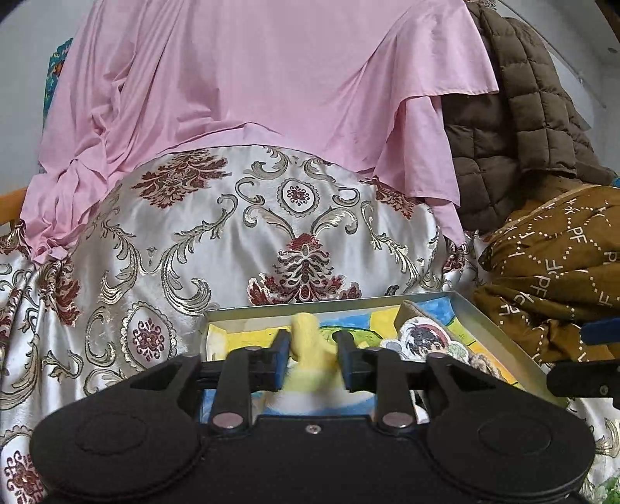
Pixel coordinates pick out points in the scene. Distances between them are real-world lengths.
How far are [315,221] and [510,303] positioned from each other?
300 millimetres

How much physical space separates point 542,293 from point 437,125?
0.415 meters

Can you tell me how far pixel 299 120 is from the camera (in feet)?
2.343

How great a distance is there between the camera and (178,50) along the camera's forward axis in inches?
22.52

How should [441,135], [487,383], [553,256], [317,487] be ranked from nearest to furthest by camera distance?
[317,487] → [487,383] → [553,256] → [441,135]

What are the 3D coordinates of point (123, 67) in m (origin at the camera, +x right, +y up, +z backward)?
(-0.541, 0.569, -0.535)

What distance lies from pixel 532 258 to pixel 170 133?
840 millimetres

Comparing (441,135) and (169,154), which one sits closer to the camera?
(169,154)

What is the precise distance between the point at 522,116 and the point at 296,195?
0.524m

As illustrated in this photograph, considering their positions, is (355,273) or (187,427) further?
(355,273)

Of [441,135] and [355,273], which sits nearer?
[355,273]

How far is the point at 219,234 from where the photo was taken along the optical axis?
34.6cm

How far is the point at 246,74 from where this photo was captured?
0.628 meters

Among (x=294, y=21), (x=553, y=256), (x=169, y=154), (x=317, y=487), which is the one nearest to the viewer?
(x=317, y=487)

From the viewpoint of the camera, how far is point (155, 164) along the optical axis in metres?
0.450

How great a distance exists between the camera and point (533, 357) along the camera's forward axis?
0.955ft

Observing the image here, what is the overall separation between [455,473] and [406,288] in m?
0.391

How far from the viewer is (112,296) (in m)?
0.265

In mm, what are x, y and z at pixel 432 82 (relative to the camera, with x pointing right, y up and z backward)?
(265, 413, -511)

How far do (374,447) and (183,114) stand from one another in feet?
2.713

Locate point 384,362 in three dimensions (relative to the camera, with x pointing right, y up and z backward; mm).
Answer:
(24, -32, -94)

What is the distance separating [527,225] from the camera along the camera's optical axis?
14.78 inches

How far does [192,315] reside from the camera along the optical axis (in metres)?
0.295
